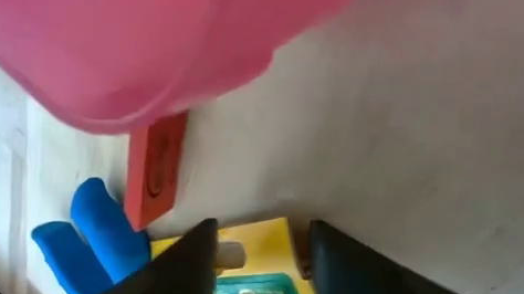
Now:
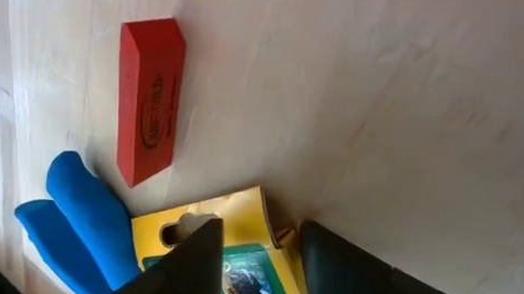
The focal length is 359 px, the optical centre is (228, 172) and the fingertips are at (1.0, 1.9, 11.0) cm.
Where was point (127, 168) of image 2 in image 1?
[134, 211]
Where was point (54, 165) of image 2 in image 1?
[79, 190]
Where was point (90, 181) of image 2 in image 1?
[111, 207]
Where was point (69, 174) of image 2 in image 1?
[92, 198]
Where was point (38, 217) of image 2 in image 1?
[54, 238]
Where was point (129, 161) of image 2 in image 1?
[136, 205]
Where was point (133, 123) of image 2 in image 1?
[141, 174]
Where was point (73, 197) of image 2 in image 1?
[94, 219]
